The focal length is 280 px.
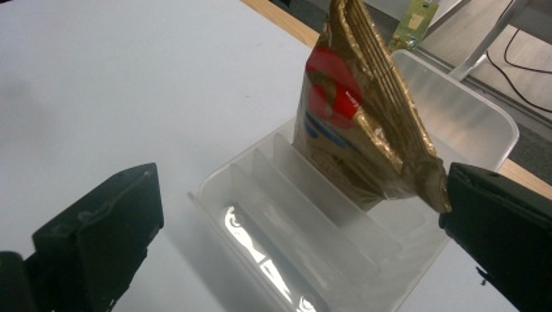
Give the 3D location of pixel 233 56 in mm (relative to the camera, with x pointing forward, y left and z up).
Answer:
(378, 56, 133)

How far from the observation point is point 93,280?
5.8 cm

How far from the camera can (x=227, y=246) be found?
9.68 inches

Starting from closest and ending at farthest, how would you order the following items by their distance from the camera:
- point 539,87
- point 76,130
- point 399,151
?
1. point 399,151
2. point 76,130
3. point 539,87

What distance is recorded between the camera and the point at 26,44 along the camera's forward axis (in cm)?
35.3

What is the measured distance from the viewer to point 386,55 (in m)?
0.12

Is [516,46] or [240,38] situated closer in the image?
[240,38]

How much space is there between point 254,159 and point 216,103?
124 millimetres

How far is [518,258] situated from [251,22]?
1.412ft

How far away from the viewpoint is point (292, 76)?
36.8 cm

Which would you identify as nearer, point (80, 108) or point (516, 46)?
point (80, 108)

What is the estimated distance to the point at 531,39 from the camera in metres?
1.42

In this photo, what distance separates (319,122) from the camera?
163 millimetres

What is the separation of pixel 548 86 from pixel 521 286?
1.74 meters

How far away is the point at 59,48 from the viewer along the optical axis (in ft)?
1.17

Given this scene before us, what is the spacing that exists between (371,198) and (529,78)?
162.5 cm

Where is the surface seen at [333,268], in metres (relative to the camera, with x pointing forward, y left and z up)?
(0.237, -0.049, -0.095)
